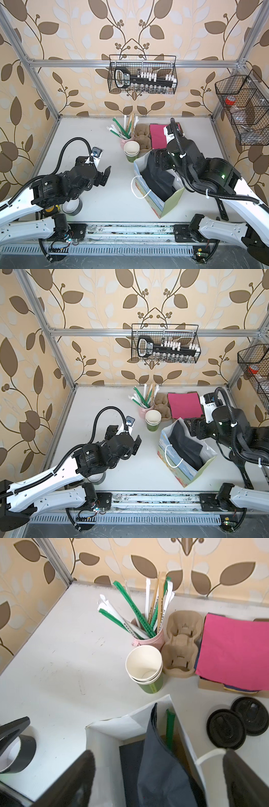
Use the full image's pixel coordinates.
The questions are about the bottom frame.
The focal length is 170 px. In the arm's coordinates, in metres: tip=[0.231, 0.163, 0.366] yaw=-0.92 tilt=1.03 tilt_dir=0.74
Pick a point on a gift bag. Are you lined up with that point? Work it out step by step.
Gift bag: at (110, 727)
Going straight down, the gripper lands at: (179, 772)
Error right in the picture ≈ -0.082 m
Error up in the picture ≈ 0.045 m
Picture right, in the arm's axes = (cos(yaw), sin(yaw)) = (cos(-0.92), sin(-0.92)) = (0.606, -0.796)
Picture up, in the arm's axes = (-sin(yaw), cos(yaw)) = (0.796, 0.606)
Move = error right × picture right + error up × picture up = -0.082 × (0.606, -0.796) + 0.045 × (0.796, 0.606) = (-0.014, 0.093) m
Goal = tip + move = (0.231, 0.163) + (-0.014, 0.093) = (0.217, 0.256) m
Distance to move = √((-0.014)² + 0.093²) = 0.094 m
Lined up (within 0.02 m)? 0.094 ≥ 0.02, so no
